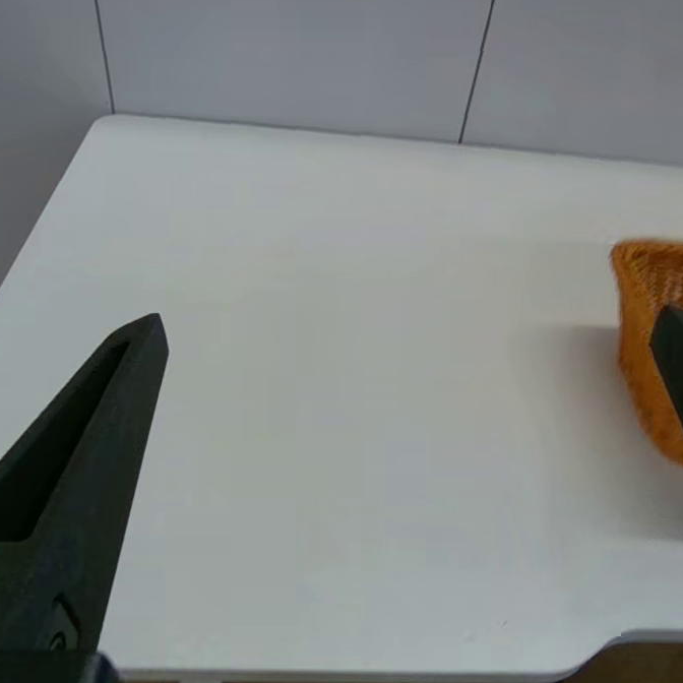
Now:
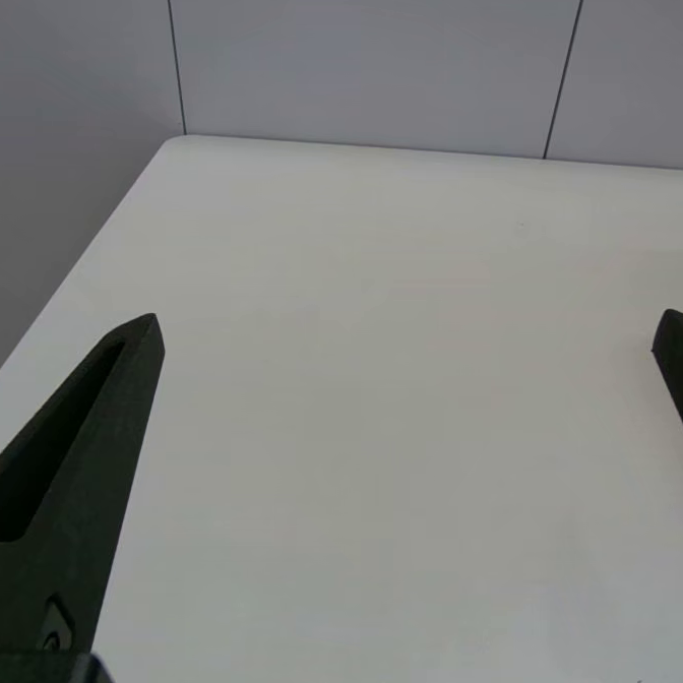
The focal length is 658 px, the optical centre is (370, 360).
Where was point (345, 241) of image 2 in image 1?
[271, 234]
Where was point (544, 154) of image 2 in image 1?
[459, 139]
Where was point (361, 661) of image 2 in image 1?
[288, 618]
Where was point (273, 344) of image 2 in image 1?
[208, 340]
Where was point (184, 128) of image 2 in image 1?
[112, 107]
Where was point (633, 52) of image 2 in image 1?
[539, 51]
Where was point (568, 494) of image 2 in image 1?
[460, 472]
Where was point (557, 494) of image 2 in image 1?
[451, 472]
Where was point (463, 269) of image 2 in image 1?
[380, 262]
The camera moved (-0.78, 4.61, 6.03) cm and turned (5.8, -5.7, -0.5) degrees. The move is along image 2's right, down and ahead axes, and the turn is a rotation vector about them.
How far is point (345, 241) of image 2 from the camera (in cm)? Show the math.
In image 1: (271, 234)
Lens distortion: small
Without the rotation = (271, 234) rotated by (-5.8, 5.7, 0.5) degrees = (339, 302)
Parallax in y = 302 - 241 = 61 px
Pixels from centre = 302 - 360 = -58 px
Depth = (focal length * move down - pixels from centre * move ahead) / parallax = (658 * 4.61 - (-58) * 6.03) / 61 = (3033.38 - (-349.74)) / 61 = 3383.12 / 61 = 55.5 cm
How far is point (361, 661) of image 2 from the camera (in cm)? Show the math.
In image 1: (288, 618)
Lens distortion: small
Without the rotation = (288, 618) rotated by (-5.8, 5.7, 0.5) degrees = (349, 695)
Parallax in y = 695 - 661 = 34 px
Pixels from centre = 695 - 360 = 335 px
Depth = (focal length * move down - pixels from centre * move ahead) / parallax = (658 * 4.61 - 335 * 6.03) / 34 = (3033.38 - 2020.05) / 34 = 1013.33 / 34 = 29.8 cm
